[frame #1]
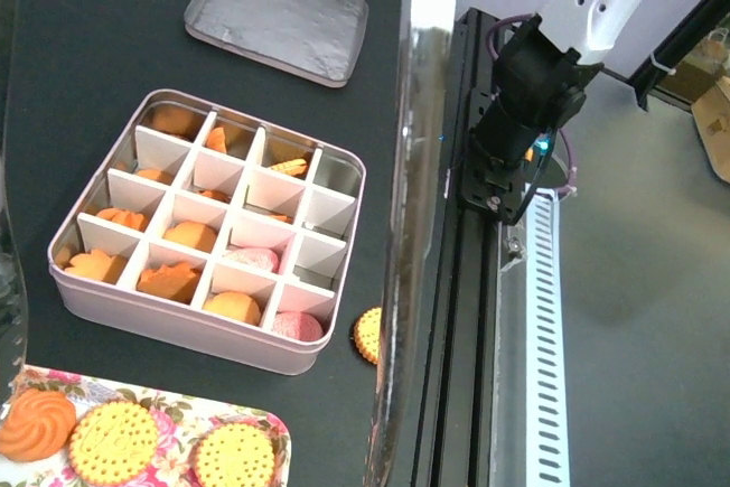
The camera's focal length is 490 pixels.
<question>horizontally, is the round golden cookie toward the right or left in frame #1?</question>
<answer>left</answer>
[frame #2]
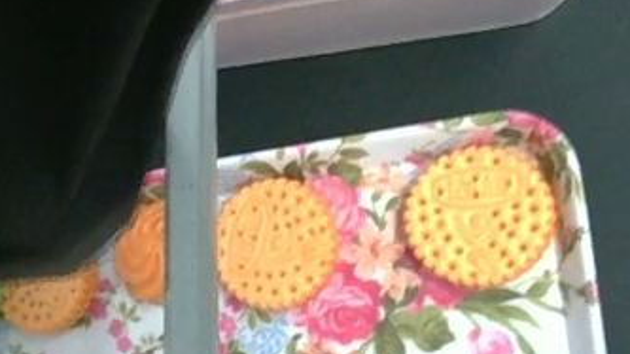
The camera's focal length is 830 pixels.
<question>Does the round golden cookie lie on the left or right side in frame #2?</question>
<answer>right</answer>
